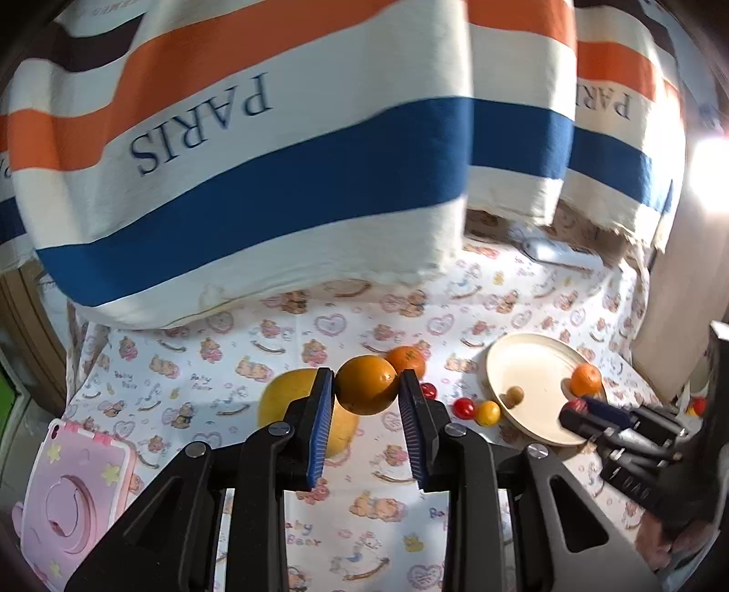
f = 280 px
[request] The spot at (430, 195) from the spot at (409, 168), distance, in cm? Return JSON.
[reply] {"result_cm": 2.0}
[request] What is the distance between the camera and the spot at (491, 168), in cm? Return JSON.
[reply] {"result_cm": 21.1}
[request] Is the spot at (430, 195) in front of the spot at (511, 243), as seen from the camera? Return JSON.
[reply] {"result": true}
